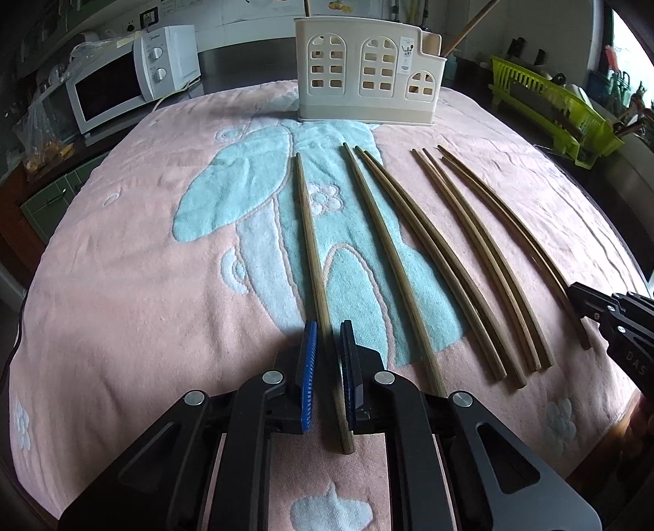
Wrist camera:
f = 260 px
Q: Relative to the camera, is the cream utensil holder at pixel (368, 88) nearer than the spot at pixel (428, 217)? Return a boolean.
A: false
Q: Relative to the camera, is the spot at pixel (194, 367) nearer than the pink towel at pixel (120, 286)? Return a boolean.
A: true
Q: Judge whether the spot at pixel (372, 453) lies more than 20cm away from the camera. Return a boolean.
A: false
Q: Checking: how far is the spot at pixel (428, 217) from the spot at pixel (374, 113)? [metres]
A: 0.188m
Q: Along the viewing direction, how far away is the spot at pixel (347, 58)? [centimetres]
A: 22.3cm
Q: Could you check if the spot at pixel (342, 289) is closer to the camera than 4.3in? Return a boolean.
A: false
